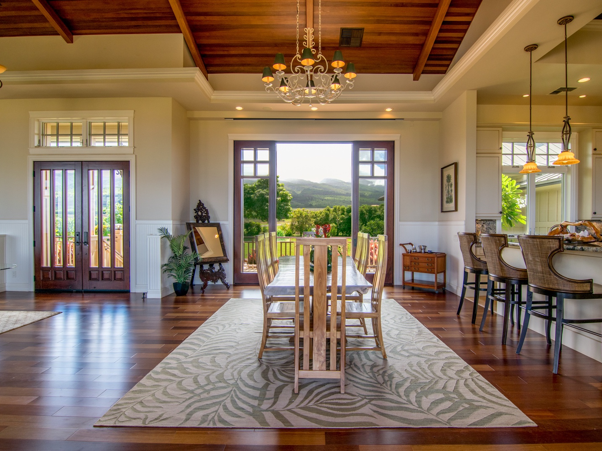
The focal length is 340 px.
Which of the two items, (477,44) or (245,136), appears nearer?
(477,44)

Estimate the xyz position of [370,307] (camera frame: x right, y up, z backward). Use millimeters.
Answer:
(566, -665, -2759)

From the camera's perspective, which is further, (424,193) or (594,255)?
(424,193)

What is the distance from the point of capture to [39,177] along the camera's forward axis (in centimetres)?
565

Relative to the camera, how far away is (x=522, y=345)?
296 centimetres

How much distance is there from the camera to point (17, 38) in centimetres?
511

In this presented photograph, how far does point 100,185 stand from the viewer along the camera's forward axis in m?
5.58

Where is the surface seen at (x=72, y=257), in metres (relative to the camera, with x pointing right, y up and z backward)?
(-3.66, -0.51, -5.63)

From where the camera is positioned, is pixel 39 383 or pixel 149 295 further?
pixel 149 295

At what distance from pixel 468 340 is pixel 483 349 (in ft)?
0.76

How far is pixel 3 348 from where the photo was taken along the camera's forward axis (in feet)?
10.4

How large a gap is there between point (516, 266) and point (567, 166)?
132 inches

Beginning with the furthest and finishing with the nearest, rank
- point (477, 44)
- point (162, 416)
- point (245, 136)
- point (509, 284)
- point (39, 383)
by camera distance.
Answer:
point (245, 136)
point (477, 44)
point (509, 284)
point (39, 383)
point (162, 416)

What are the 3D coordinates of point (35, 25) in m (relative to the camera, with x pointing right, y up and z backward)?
(-3.70, 2.79, -4.91)

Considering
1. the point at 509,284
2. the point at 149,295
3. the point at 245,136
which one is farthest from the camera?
the point at 245,136

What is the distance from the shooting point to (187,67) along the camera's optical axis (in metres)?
4.77

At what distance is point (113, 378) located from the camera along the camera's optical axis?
99.0 inches

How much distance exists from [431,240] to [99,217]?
5.69 m

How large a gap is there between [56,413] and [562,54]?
6147 mm

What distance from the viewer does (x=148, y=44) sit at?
497 cm

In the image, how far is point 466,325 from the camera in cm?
376

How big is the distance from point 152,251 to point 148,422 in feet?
12.7

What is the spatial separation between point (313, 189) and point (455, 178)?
256 inches
